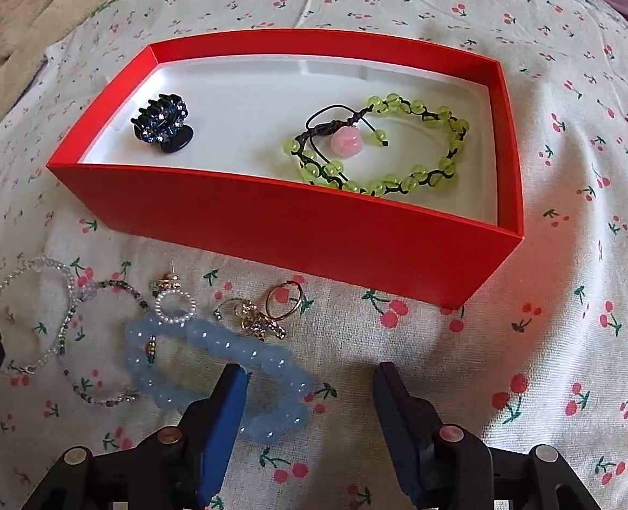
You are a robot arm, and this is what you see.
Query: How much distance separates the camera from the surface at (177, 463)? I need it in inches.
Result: approximately 2.5 in
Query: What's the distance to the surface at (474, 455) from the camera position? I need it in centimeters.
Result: approximately 6.3 cm
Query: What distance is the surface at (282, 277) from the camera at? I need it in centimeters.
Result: approximately 13.4 cm
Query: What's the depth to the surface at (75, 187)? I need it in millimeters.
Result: approximately 120 mm
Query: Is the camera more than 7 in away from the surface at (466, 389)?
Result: no
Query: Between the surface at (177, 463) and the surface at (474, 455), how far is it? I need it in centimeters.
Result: approximately 7.3 cm
